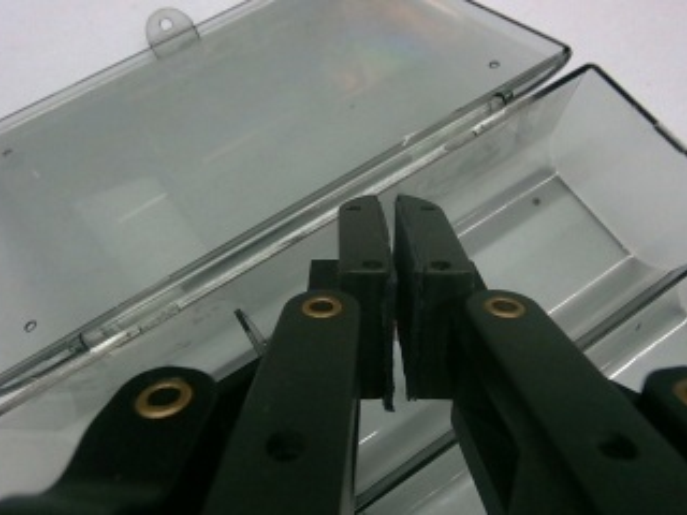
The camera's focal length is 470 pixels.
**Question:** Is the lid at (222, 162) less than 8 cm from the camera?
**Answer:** Nope

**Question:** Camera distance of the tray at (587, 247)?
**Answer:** 15.7 cm

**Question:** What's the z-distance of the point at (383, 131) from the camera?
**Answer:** 18.2 cm

